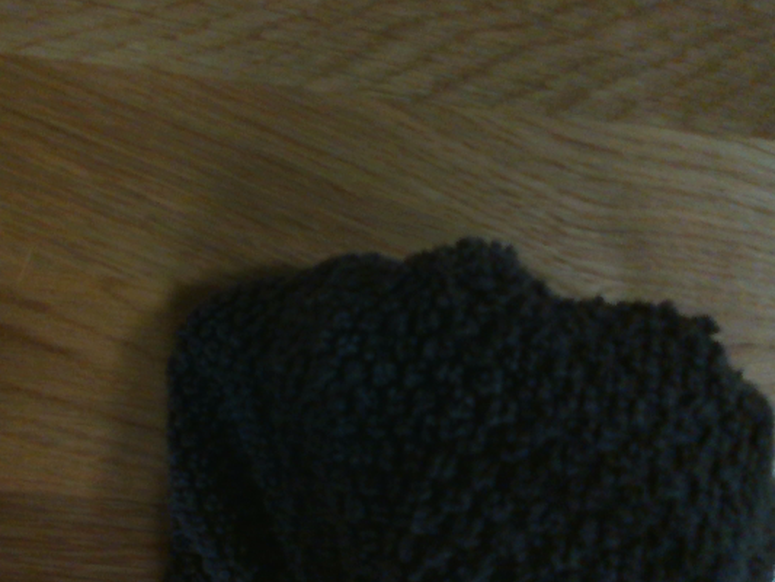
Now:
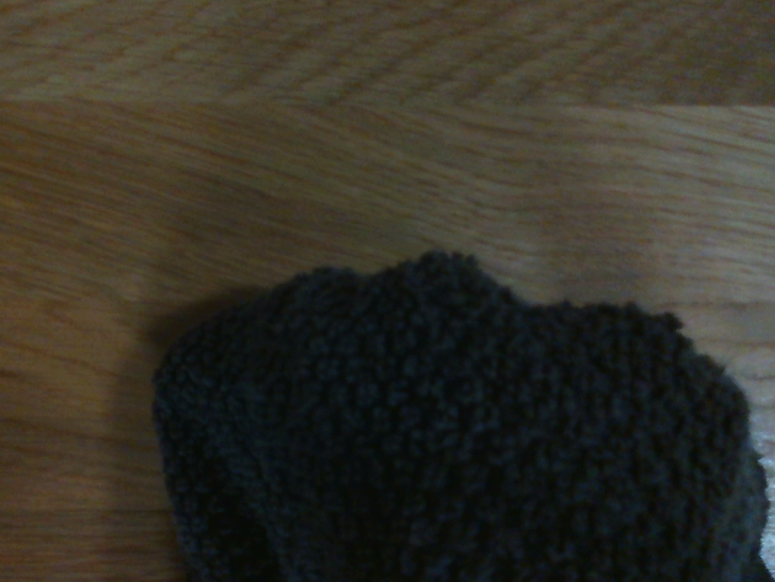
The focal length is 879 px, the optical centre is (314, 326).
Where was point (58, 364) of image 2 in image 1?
[110, 344]
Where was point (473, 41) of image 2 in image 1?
[570, 52]
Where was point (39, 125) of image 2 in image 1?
[113, 92]
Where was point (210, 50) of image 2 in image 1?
[297, 32]
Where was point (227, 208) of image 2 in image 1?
[301, 199]
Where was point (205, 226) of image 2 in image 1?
[276, 215]
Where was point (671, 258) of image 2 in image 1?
[754, 297]
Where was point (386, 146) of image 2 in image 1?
[471, 151]
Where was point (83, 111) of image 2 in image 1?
[160, 82]
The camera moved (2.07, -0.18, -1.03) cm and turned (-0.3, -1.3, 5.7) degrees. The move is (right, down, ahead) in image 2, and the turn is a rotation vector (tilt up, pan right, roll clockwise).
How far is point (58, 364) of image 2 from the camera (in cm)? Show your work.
Match in image 1: (110, 344)
Lens distortion: small
Without the rotation = (110, 344) rotated by (0.3, 1.3, -5.7) degrees = (133, 358)
Shift in x = 133 - 58 = 75 px
Pixels from centre = 133 - 314 = -181 px
Depth = (focal length · move right - pixels from centre · move ahead) / shift = (879 · 2.07 - (-181) · (-1.03)) / 75 = (1819.53 - 186.43) / 75 = 1633.1 / 75 = 21.8 cm
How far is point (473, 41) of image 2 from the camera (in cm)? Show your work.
Match in image 1: (570, 52)
Lens distortion: small
Without the rotation = (570, 52) rotated by (0.3, 1.3, -5.7) degrees = (563, 20)
Shift in x = 563 - 473 = 90 px
Pixels from centre = 563 - 314 = 249 px
Depth = (focal length · move right - pixels from centre · move ahead) / shift = (879 · 2.07 - 249 · (-1.03)) / 90 = (1819.53 - (-256.47)) / 90 = 2076 / 90 = 23.1 cm
